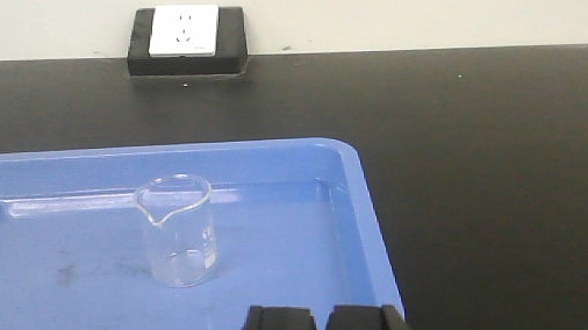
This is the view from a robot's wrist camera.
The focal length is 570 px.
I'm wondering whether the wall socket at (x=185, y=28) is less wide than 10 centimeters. yes
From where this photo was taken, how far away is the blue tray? It's about 36.7 centimeters away.
